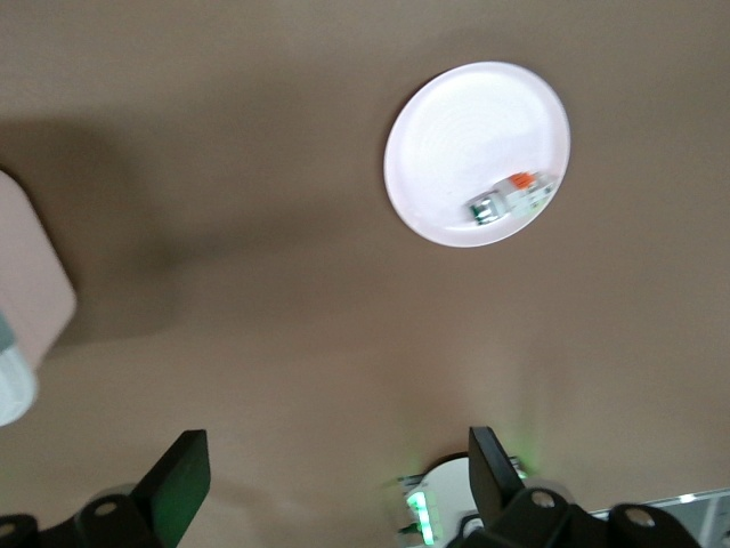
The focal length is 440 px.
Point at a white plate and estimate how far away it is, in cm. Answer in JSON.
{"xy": [485, 122], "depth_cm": 43.4}
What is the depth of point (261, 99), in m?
0.415
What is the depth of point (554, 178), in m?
0.456
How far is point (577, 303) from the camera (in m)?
0.554
